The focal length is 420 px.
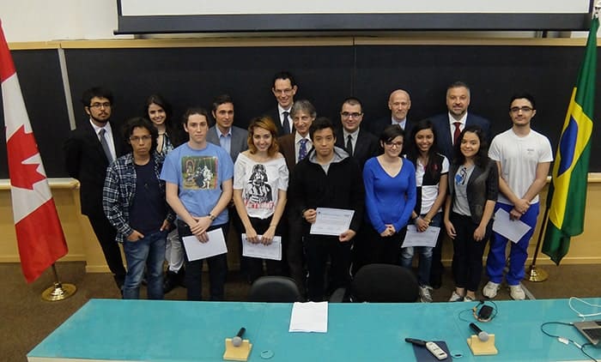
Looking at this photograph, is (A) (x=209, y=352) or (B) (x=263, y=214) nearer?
(A) (x=209, y=352)

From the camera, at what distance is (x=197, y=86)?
3576 mm

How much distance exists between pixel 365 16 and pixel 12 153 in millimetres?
2956

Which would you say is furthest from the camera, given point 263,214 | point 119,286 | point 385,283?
point 119,286

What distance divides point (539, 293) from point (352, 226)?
6.22 feet

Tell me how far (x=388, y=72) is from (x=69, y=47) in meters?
2.70

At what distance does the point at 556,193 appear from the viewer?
339 centimetres

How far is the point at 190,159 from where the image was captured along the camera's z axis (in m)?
2.76

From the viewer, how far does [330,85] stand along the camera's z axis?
11.7 feet

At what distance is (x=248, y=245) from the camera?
2.94 meters

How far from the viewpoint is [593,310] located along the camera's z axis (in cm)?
205

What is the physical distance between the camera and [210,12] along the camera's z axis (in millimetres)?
3332

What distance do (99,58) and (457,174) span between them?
3051mm

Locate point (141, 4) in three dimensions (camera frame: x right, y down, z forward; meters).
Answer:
(-1.28, -1.42, 3.35)

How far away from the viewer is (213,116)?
347 cm

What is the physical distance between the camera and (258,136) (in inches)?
109

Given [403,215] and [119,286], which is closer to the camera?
[403,215]

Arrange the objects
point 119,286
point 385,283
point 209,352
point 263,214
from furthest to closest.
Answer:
point 119,286, point 263,214, point 385,283, point 209,352

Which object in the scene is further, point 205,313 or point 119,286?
point 119,286

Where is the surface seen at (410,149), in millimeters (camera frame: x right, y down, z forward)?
(817, -232, 3080)

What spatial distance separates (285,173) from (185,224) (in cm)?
76

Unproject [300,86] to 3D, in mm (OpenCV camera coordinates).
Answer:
(4, -818, 3586)

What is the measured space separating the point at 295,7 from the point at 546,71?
2.20m
